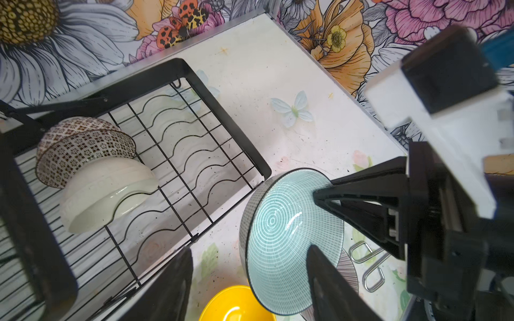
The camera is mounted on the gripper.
[request] Considering only the image's vertical axis, to reach the mosaic bowl near (x=83, y=150), which way does the pale teal bowl near (x=284, y=236) need to move?
[reply] up
[request] Find the cream bowl near (x=106, y=191) in the image. Is the pale teal bowl near (x=284, y=236) to the right or left of it?
[reply] right
[request] With the pale teal bowl near (x=284, y=236) as the goal, is the required motion of the mosaic bowl near (x=83, y=150) to the left or to the right in the image?
[reply] right
[request] Hey, if I nudge the gripper 40 centimetres forward, are the fingertips going to end up past the mosaic bowl near (x=83, y=150)?
[reply] yes
